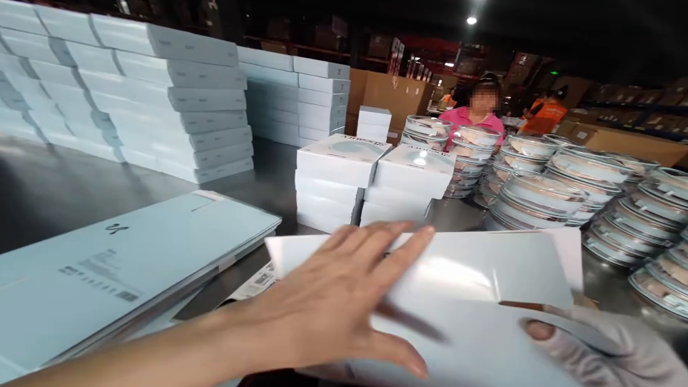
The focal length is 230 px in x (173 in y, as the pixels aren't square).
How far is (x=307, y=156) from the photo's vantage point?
1.402 feet

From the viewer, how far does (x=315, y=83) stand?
888 millimetres

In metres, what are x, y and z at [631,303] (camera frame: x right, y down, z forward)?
(0.705, 0.373, 0.430)

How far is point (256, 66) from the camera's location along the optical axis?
0.94m

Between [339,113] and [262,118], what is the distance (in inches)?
14.83

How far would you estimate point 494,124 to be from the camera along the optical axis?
45.53 inches

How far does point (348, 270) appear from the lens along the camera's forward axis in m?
0.18

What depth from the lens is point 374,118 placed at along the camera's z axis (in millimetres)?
951

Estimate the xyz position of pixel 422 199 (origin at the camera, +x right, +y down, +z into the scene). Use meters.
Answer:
(0.153, 0.016, 0.420)

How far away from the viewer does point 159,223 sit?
490mm

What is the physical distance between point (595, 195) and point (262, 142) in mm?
1341

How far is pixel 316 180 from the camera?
18.46 inches

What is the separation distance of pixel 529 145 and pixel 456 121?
2.591 feet

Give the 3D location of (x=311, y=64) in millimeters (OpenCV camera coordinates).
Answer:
(-114, -626, 841)

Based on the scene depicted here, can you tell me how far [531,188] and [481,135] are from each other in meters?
0.30

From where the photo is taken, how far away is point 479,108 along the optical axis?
102.3 cm

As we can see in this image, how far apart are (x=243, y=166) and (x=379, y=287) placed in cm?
81.1

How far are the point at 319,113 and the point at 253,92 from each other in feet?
1.04
